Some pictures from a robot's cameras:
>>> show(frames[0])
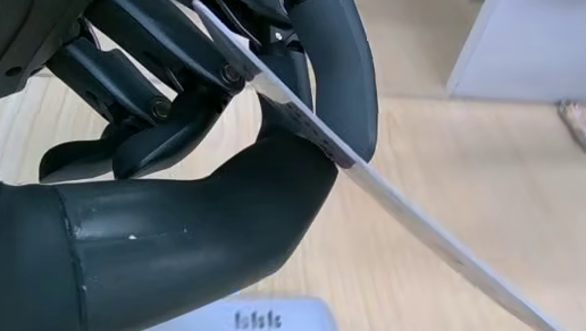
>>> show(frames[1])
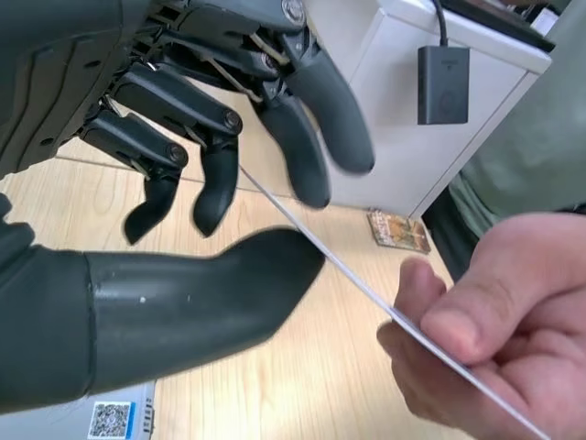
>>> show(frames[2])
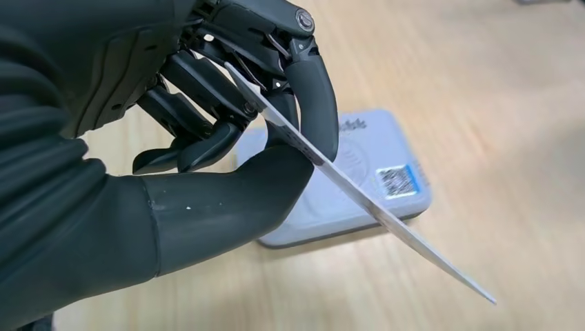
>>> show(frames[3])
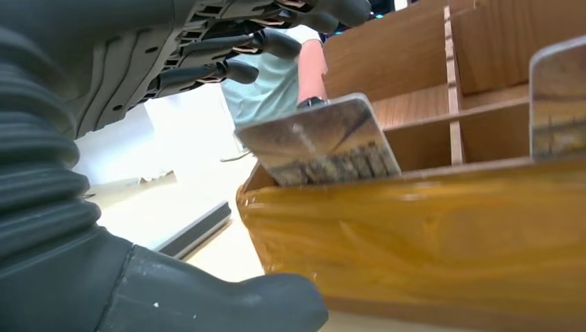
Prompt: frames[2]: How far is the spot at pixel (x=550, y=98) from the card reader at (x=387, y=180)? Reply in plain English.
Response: Just about 8.3 inches.

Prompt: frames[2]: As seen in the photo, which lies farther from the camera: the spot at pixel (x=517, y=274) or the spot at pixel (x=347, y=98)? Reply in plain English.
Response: The spot at pixel (x=347, y=98) is farther.

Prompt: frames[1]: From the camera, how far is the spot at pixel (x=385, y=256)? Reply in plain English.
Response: 17.8 inches.

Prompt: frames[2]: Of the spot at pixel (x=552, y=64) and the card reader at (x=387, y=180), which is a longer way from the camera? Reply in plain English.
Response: The spot at pixel (x=552, y=64), it's more distant.

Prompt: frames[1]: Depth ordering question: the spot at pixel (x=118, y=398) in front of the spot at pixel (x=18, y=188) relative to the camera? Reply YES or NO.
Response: YES

